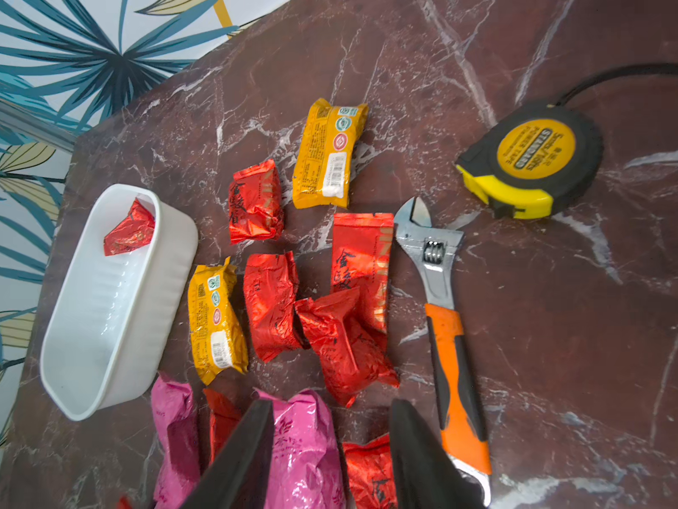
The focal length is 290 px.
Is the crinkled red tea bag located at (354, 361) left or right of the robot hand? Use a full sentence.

To grasp the crinkled red tea bag located at (354, 361), the jaws have to slide right.

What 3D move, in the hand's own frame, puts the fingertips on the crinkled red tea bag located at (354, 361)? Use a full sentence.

Using the gripper's own axes, the move from the fingertips to the crinkled red tea bag located at (354, 361) is 2 cm right, 7 cm down and 8 cm forward.

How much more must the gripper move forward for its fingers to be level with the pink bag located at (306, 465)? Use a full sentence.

Along the tool axis, the pink bag located at (306, 465) sits beyond the tool tip by 5 cm.

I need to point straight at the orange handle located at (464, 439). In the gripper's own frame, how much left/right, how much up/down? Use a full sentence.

Aligning the claw with the orange handle located at (464, 439) in the end effector's frame takes 9 cm right and 10 cm down.

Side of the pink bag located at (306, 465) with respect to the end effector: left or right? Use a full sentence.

The side of the gripper that the pink bag located at (306, 465) is on is the left.

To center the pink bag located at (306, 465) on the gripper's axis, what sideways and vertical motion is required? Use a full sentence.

To line the gripper up with the pink bag located at (306, 465) in its own frame, it should move 2 cm left and 13 cm down.

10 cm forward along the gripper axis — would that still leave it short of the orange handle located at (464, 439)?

no

